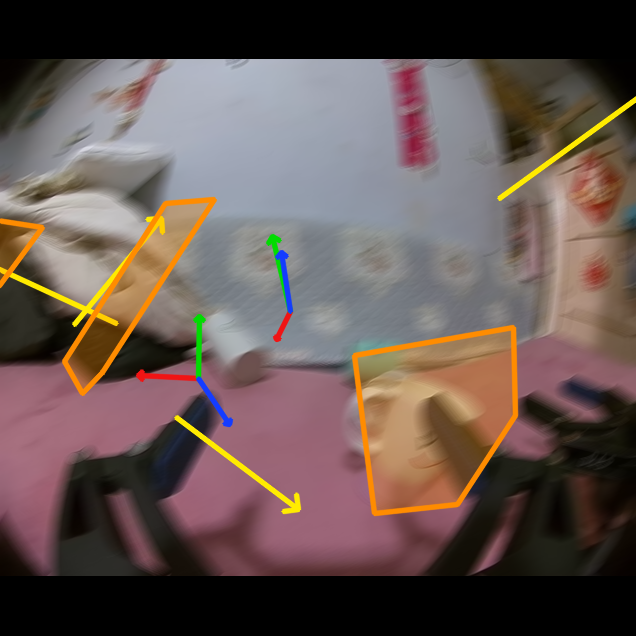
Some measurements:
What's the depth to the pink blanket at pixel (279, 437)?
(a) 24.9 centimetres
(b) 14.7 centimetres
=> a
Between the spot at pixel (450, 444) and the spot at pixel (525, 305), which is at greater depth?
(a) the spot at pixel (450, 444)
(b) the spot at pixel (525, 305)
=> b
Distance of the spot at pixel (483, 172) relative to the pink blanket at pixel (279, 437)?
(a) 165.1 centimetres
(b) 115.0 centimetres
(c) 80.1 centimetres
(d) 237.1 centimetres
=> b
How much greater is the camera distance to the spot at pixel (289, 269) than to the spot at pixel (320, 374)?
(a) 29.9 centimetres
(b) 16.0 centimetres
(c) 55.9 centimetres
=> b
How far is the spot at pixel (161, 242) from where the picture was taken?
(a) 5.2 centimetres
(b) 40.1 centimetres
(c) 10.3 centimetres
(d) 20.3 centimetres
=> b
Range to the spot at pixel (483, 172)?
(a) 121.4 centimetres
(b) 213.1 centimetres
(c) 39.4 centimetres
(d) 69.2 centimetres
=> d
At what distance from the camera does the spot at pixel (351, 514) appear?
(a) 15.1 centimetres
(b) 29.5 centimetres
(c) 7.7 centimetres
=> a
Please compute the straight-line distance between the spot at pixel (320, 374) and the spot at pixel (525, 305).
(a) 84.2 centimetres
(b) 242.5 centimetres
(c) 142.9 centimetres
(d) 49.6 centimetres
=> a
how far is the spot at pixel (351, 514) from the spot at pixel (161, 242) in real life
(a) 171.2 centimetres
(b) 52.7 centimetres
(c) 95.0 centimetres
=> b
